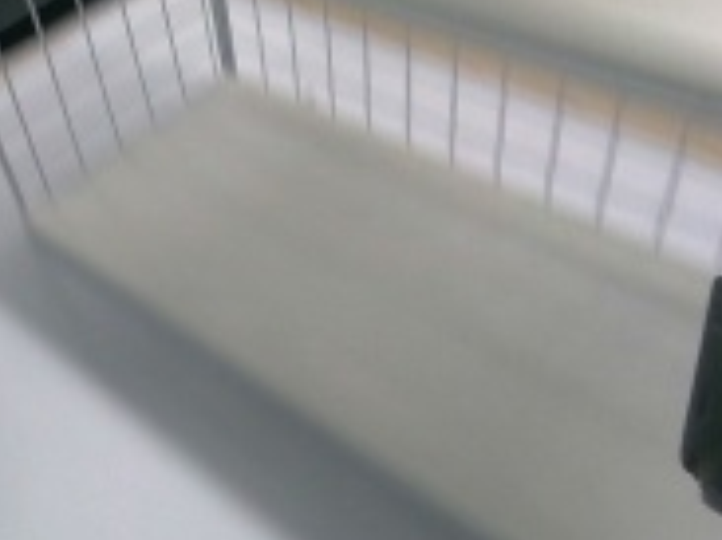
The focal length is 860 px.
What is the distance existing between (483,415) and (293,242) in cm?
12.3

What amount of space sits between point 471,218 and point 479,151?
0.163ft

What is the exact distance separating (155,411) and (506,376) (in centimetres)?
14.2

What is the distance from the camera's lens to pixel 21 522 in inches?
12.44

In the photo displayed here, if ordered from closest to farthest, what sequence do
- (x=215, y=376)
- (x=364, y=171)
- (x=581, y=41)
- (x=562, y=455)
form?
(x=581, y=41)
(x=562, y=455)
(x=215, y=376)
(x=364, y=171)

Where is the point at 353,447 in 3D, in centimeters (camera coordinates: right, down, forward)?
(-0.4, 6.7, 32.7)

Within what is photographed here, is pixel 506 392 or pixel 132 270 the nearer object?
pixel 506 392

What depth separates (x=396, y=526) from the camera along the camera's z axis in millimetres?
308

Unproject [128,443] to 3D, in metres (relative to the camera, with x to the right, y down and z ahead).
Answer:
(-0.095, 0.071, 0.339)

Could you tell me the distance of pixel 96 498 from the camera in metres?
0.323

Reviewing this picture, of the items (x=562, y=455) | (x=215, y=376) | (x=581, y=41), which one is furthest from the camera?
(x=215, y=376)

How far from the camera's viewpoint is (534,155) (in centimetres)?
42.9

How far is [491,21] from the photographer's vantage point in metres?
0.189

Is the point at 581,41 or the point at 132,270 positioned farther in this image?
the point at 132,270

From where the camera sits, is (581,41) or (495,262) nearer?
(581,41)

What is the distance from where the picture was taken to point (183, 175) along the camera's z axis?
1.423 ft

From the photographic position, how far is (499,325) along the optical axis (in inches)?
13.92

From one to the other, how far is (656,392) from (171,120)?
11.12 inches

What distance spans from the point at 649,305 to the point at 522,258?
0.053 metres

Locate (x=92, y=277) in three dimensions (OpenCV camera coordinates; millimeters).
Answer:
(-130, 4, 403)

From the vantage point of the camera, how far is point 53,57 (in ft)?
1.718

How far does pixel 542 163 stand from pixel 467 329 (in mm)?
112

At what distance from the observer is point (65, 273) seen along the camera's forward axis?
1.329 feet
